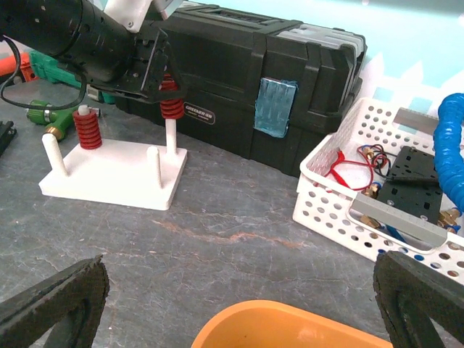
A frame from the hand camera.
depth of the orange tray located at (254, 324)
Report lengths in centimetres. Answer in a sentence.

The camera's distance to the orange tray located at (254, 324) comes out to 19.5 cm.

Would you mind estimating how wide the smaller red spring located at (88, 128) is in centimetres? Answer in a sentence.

Measured across, the smaller red spring located at (88, 128) comes to 2.7 cm.

